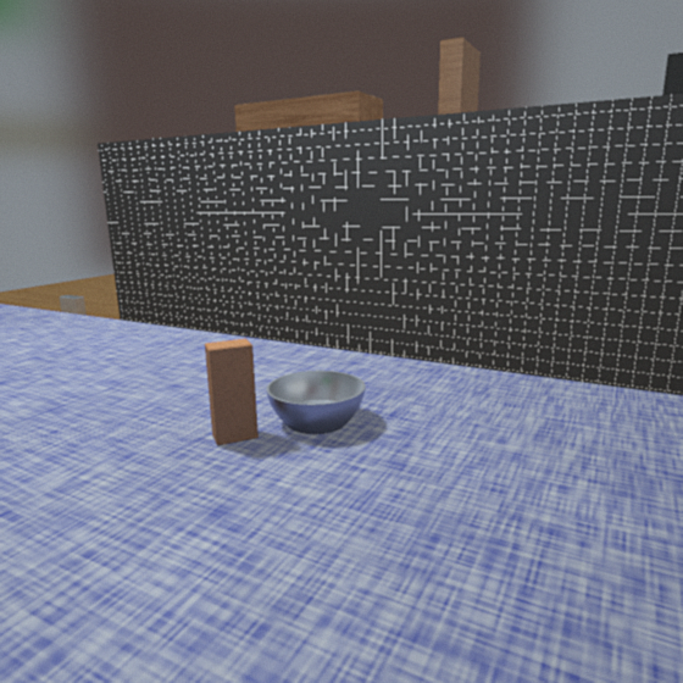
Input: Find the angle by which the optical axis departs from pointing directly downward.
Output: Around 75 degrees
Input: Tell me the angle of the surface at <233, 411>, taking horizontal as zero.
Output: Around 90 degrees
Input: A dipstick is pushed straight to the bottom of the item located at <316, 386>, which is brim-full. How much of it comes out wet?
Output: Around 0.020 metres
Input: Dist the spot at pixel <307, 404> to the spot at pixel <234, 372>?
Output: Around 0.049 metres
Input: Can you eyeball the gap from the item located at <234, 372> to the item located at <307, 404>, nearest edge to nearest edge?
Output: Around 0.010 metres
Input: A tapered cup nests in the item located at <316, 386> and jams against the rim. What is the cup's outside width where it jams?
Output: Around 0.064 metres
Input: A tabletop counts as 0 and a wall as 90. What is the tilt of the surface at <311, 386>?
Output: Around 67 degrees
